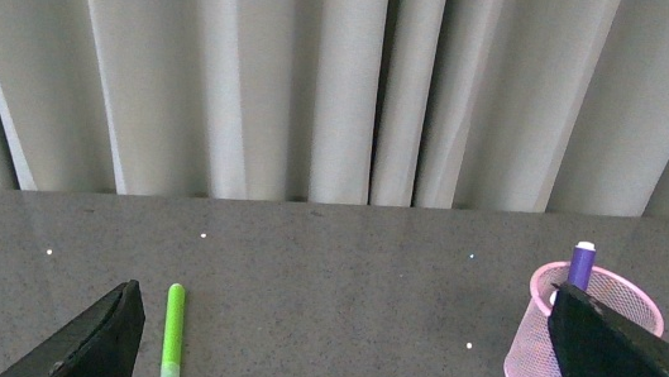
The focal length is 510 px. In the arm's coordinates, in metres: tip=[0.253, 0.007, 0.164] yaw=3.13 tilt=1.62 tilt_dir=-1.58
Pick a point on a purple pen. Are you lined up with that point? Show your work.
Purple pen: at (581, 263)
Spot straight below the gripper: below the image
Offset right in the image ≈ 0.218 m
Offset up in the image ≈ 0.245 m
Image right, in the arm's axes = (cos(yaw), sin(yaw)) = (cos(3.13), sin(3.13)) = (-1.000, 0.012)
Image up, in the arm's axes = (-sin(yaw), cos(yaw)) = (-0.012, -1.000)
Move = offset right · image right + offset up · image up = 0.218 · (-1.000, 0.012) + 0.245 · (-0.012, -1.000) = (-0.221, -0.242) m
New position = tip + move = (0.253, 0.007) + (-0.221, -0.242) = (0.032, -0.235) m
Distance to move = √((-0.221)² + (-0.242)²) = 0.328 m
Lined up (within 0.02 m)? 0.328 ≥ 0.02, so no
